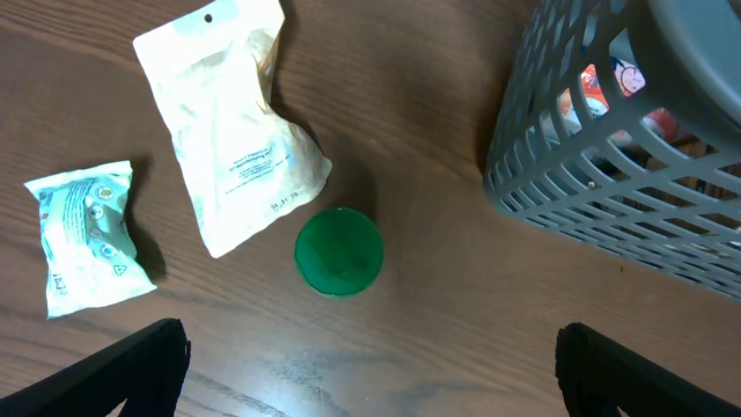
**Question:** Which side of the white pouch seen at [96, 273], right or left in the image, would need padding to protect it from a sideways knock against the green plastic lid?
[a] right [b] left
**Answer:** a

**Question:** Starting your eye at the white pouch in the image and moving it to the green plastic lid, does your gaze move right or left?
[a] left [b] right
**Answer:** b

